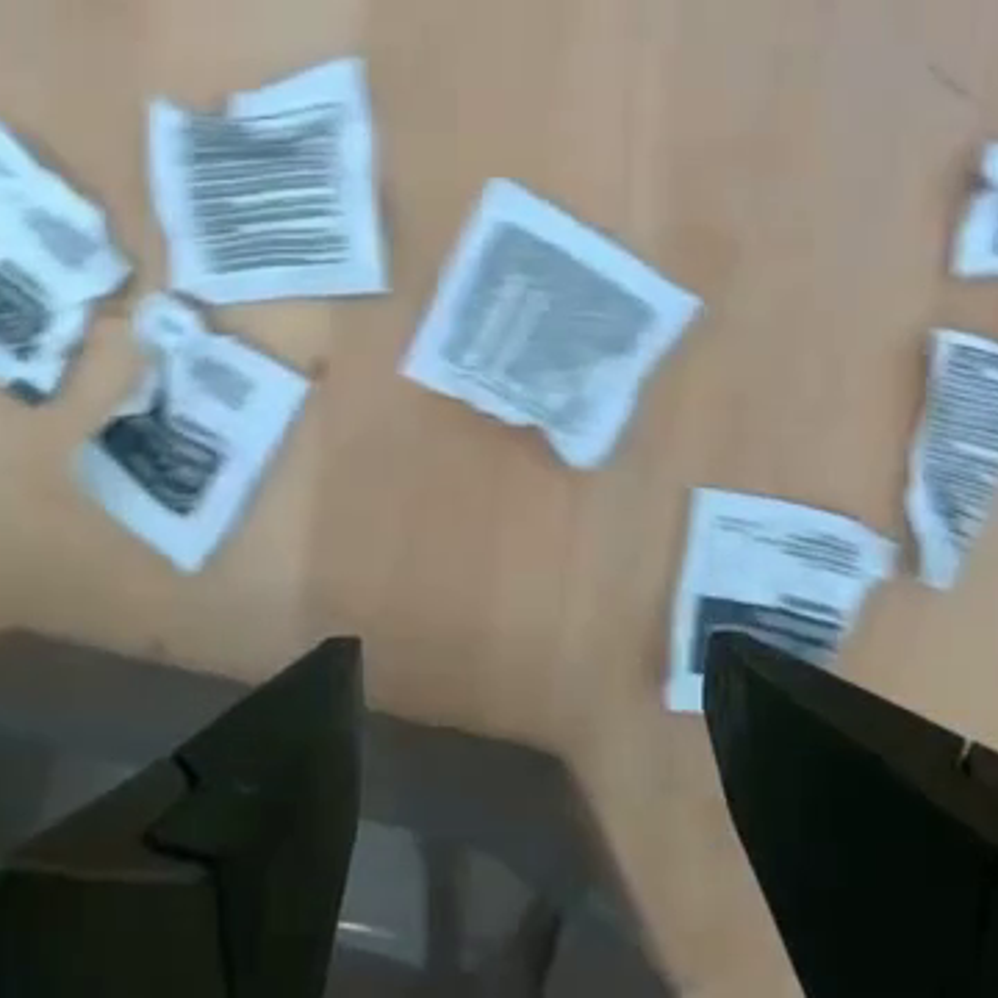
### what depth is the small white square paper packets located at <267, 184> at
Somewhere near 20.6 cm.

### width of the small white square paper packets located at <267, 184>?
Around 5.2 cm, I'd say.

